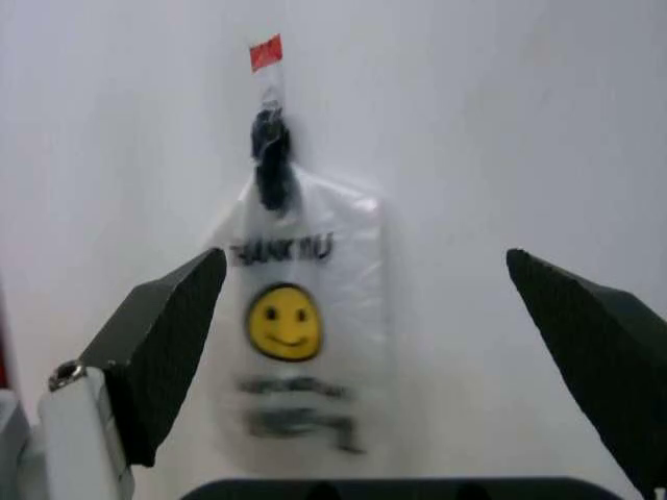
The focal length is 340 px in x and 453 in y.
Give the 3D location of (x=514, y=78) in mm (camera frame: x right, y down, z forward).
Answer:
(200, -142, 365)

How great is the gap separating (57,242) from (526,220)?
0.808 m

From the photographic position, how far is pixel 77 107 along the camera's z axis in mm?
604

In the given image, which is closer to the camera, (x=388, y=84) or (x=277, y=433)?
(x=388, y=84)

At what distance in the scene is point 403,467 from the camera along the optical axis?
0.448 m

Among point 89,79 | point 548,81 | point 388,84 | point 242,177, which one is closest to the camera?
point 548,81

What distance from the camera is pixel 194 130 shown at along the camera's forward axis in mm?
520

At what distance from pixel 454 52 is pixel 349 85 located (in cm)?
12.7

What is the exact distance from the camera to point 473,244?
15.55 inches

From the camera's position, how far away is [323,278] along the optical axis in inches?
17.66

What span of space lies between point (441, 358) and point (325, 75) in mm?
309

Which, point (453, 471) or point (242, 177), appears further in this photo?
point (242, 177)

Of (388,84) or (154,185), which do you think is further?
(154,185)

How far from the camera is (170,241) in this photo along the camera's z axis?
555 millimetres

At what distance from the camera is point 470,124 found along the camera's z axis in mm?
385

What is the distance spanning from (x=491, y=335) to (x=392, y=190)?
17.6 cm

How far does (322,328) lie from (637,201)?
0.360 metres

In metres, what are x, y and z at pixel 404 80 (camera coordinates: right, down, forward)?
(0.089, -0.155, 0.405)

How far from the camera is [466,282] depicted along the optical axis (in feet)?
1.317

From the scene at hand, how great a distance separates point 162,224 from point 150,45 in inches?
8.45

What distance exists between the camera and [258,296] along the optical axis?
493 mm

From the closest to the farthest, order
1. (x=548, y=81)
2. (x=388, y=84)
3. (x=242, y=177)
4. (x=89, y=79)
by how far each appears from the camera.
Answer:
(x=548, y=81) < (x=388, y=84) < (x=242, y=177) < (x=89, y=79)

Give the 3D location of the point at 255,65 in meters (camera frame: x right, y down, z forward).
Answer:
(-0.106, -0.197, 0.473)
